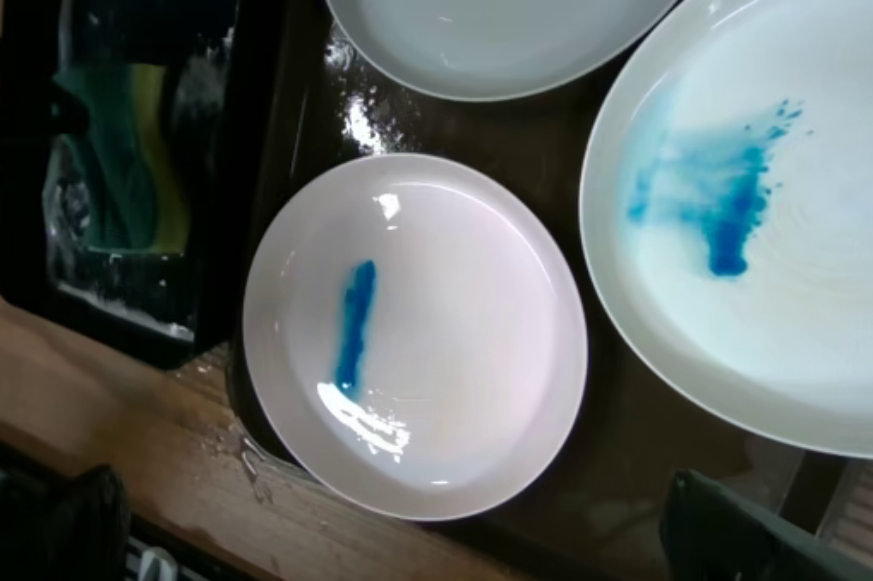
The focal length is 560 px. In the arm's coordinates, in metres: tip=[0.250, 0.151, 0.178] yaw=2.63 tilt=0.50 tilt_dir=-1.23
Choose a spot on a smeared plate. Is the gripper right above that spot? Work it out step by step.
Smeared plate: pixel (764, 204)
Where the gripper would land: (546, 324)
Error right in the picture ≈ 0.086 m
Error up in the picture ≈ 0.056 m
Picture right, in the arm's axes = (cos(yaw), sin(yaw)) = (cos(2.63), sin(2.63)) = (-0.872, 0.490)
Picture up, in the arm's axes = (-sin(yaw), cos(yaw)) = (-0.490, -0.872)
Move = error right * picture right + error up * picture up = 0.086 * (-0.872, 0.490) + 0.056 * (-0.490, -0.872) = (-0.102, -0.007) m
New position = tip + move = (0.250, 0.151) + (-0.102, -0.007) = (0.148, 0.144) m
Distance to move = sqrt((-0.102)^2 + (-0.007)^2) = 0.102 m
Lined up (within 0.02 m)? 0.102 >= 0.02, so no
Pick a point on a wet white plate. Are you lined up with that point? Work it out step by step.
Wet white plate: pixel (417, 331)
Where the gripper would land: (546, 324)
Error right in the picture ≈ -0.066 m
Error up in the picture ≈ -0.009 m
Picture right, in the arm's axes = (cos(yaw), sin(yaw)) = (cos(2.63), sin(2.63)) = (-0.872, 0.490)
Picture up, in the arm's axes = (-sin(yaw), cos(yaw)) = (-0.490, -0.872)
Move = error right * picture right + error up * picture up = -0.066 * (-0.872, 0.490) + (-0.009) * (-0.490, -0.872) = (0.062, -0.024) m
New position = tip + move = (0.250, 0.151) + (0.062, -0.024) = (0.312, 0.127) m
Distance to move = sqrt(0.062^2 + (-0.024)^2) = 0.066 m
Lined up (within 0.02 m)? 0.066 >= 0.02, so no
